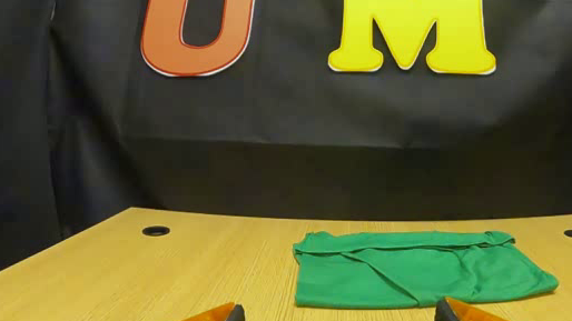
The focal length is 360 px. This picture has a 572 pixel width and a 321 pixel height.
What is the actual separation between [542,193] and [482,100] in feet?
0.94

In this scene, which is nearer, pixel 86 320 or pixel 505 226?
pixel 86 320

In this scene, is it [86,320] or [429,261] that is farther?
[429,261]

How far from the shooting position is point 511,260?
1.422 ft

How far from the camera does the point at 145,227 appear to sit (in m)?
0.67

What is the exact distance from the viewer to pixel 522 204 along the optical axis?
0.65m

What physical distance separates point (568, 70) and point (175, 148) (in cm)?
88.5

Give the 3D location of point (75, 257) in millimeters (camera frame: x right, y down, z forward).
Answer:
(-358, 181, 501)

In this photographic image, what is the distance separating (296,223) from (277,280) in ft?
0.80

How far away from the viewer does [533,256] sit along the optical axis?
0.45 metres

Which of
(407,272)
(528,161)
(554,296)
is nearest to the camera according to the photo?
(554,296)

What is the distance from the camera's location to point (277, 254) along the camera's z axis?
556 mm

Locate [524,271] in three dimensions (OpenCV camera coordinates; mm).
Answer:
(322, 182, 391)

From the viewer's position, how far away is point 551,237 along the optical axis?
0.52 metres

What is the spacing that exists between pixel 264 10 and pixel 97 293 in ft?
2.14

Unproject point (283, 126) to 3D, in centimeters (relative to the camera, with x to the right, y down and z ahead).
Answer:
(-0.6, -7.7, 70.5)

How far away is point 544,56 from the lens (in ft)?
1.86

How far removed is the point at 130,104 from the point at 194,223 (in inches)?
13.49

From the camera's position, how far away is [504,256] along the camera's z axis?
45.5 cm

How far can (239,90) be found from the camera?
2.344 ft

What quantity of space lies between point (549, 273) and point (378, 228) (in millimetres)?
344

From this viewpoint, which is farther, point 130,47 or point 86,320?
point 130,47

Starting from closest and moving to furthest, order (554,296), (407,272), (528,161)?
1. (554,296)
2. (407,272)
3. (528,161)
